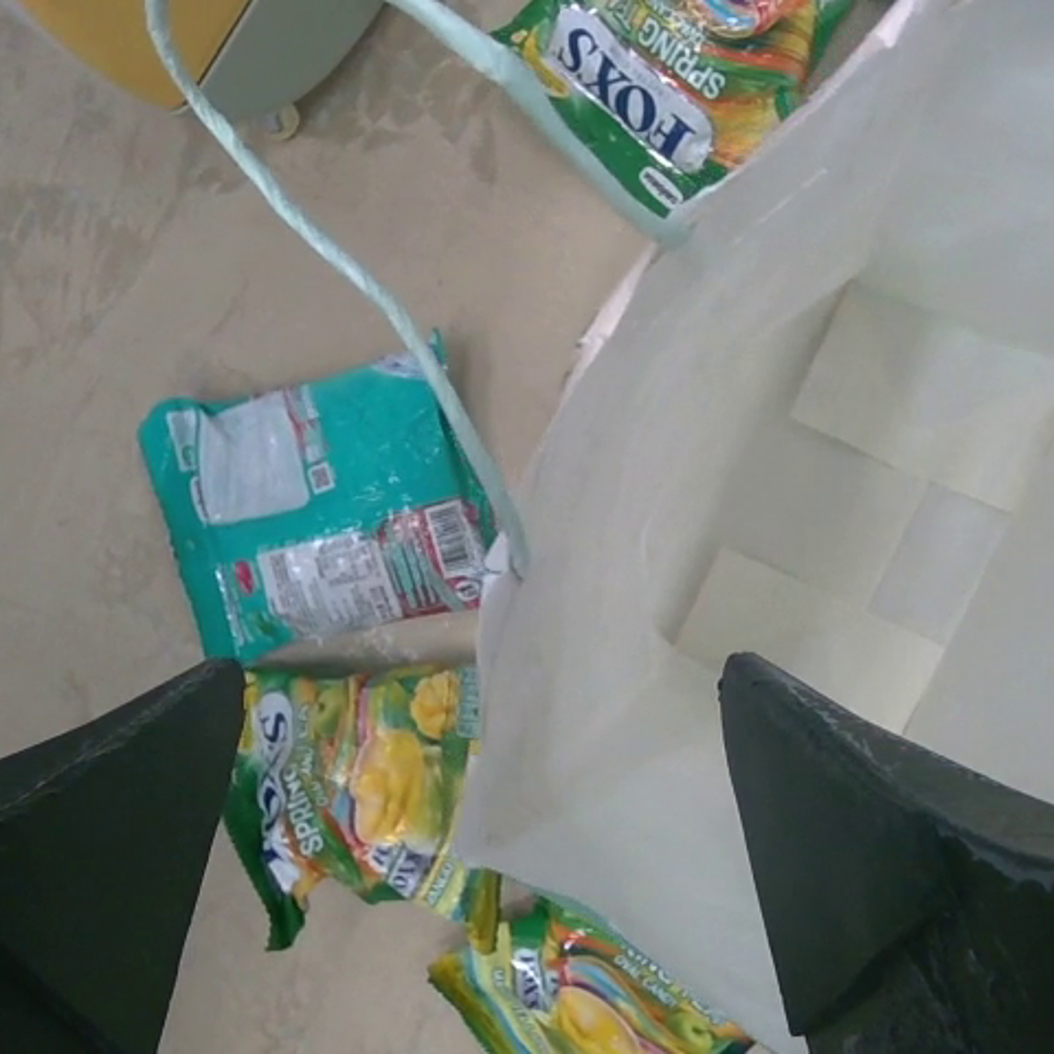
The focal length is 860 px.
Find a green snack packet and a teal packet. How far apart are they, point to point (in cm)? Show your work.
Green snack packet: at (352, 763), depth: about 37.4 cm
Teal packet: at (323, 503), depth: about 39.4 cm
Offset in the image plane: about 11.6 cm
Depth offset = 39.4 - 37.4 = 2.0 cm
Distance = sqrt(offset in the image plane^2 + depth offset^2) = sqrt(11.6^2 + 2.0^2) = 11.8 cm
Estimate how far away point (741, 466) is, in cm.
40.0
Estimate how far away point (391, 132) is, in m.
0.424
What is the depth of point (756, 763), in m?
0.127
